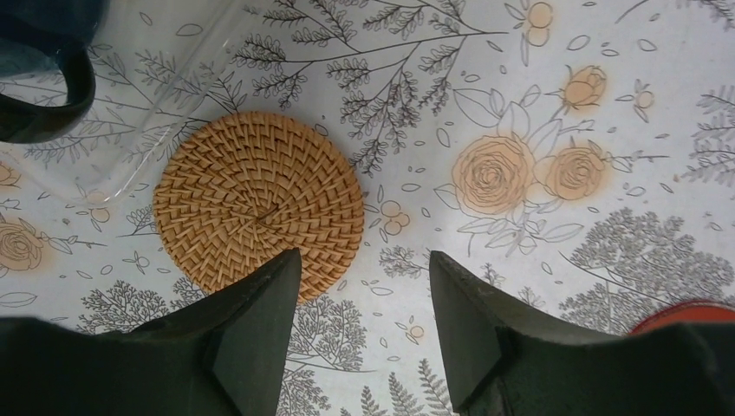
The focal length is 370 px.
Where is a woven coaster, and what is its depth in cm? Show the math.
Position in the image: (258, 195)
Endpoints: (155, 194), (362, 216)
Size in the image = √((362 − 155)² + (216 − 194)²) = 208 px
Physical size ≈ 9.8 cm
Distance = focal length × physical size ÷ size in the image = 370 × 9.8 ÷ 208 = 17.4 cm
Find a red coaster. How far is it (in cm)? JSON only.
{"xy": [695, 311], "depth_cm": 20.4}
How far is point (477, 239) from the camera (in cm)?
18.9
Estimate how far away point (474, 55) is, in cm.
16.4
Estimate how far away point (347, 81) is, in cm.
16.5
